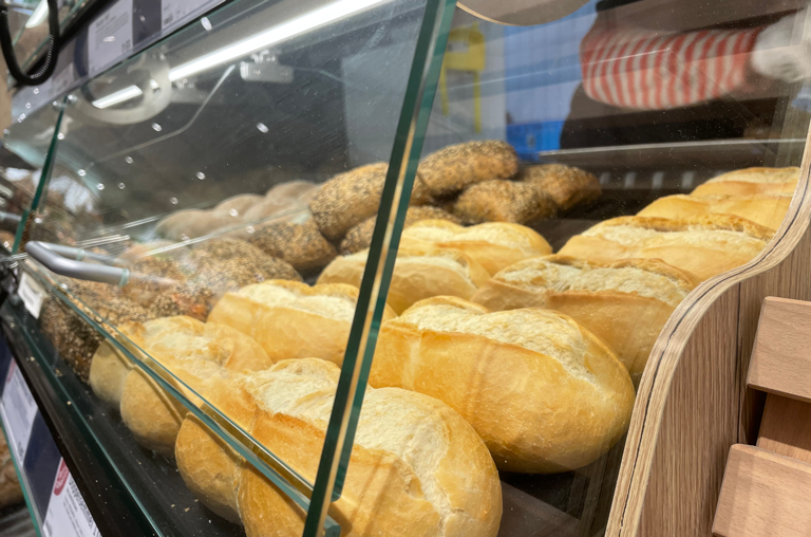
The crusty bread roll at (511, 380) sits 0.343 metres from the camera.
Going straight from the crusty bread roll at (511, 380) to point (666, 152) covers 0.205 metres.
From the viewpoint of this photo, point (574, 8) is 0.489 metres away.
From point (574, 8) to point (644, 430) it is 0.321 metres.
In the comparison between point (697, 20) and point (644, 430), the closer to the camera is point (644, 430).
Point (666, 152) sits 0.453 metres from the camera.
